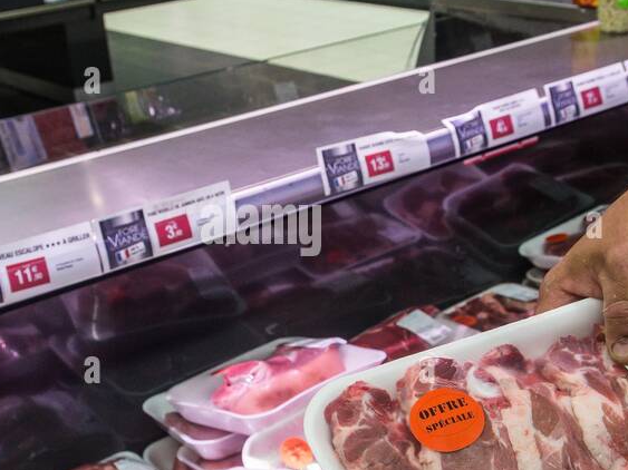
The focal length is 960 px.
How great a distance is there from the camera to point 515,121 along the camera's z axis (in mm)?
2219

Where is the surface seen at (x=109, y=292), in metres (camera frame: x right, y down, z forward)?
(-0.41, 0.12, 1.90)

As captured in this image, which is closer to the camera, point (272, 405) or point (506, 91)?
point (272, 405)

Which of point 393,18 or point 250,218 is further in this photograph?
point 393,18

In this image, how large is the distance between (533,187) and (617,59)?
0.39 m

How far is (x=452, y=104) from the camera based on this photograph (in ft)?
7.62

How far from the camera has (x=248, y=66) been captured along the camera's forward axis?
9.52 ft

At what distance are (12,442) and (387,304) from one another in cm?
98

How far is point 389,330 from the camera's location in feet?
7.55

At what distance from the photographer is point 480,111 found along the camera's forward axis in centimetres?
219

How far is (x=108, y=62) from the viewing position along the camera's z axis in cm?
679

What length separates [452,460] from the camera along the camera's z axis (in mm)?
1243

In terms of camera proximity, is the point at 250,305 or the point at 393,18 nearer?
the point at 250,305

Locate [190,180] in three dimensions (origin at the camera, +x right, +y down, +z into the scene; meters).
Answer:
(-0.25, -0.11, 1.96)

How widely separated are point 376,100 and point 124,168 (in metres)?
0.69

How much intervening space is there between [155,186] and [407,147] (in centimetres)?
54

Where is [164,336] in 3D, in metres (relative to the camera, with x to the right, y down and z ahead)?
(-0.33, 0.22, 2.08)

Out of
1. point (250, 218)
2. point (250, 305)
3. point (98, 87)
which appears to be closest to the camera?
point (250, 218)

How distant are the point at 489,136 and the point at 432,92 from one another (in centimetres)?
31

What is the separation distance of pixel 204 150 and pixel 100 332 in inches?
19.1

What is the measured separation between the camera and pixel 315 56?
9.58 feet

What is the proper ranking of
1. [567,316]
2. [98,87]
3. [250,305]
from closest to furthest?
[567,316], [250,305], [98,87]

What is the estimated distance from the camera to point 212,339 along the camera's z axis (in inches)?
85.5
